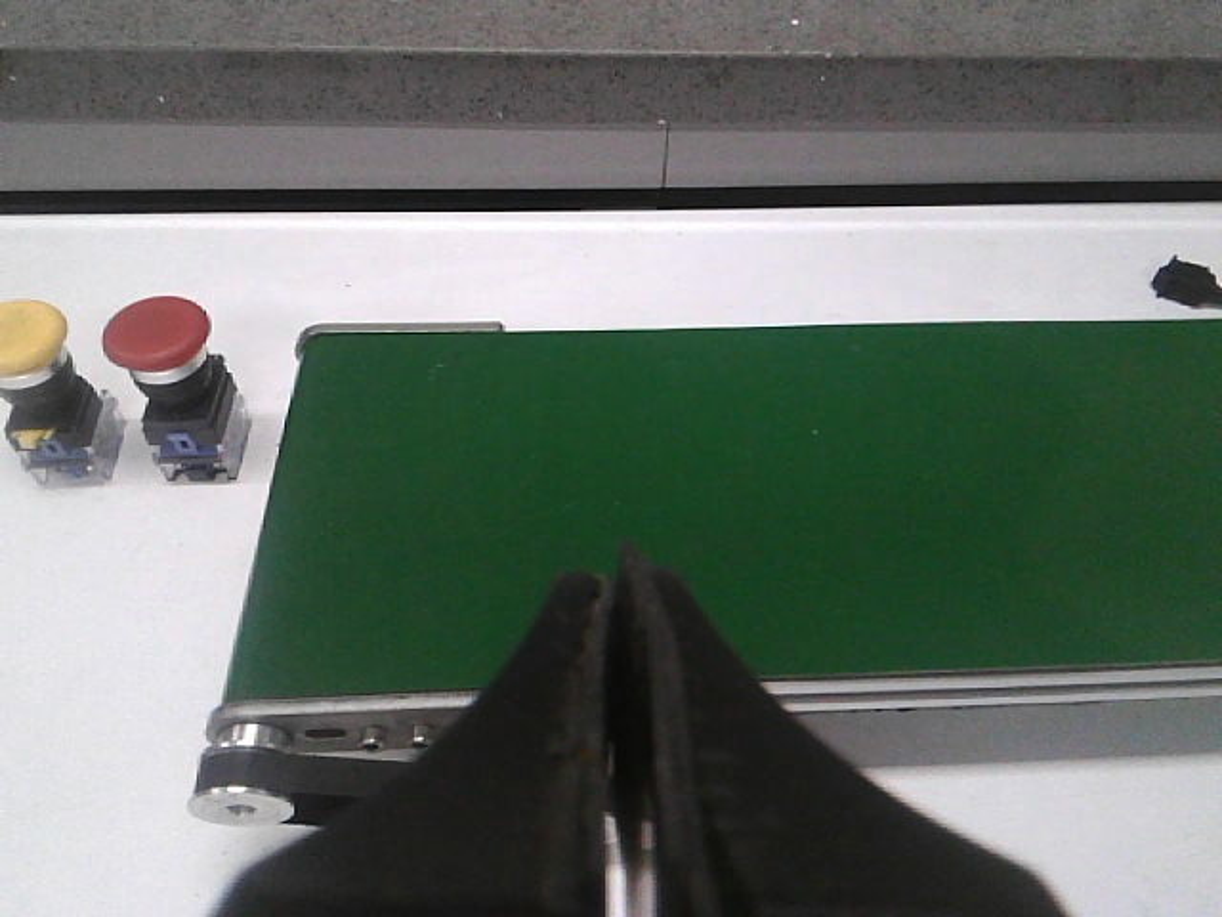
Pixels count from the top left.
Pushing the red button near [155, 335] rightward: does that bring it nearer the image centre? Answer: Yes
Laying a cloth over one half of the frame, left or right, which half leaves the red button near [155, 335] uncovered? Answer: Right
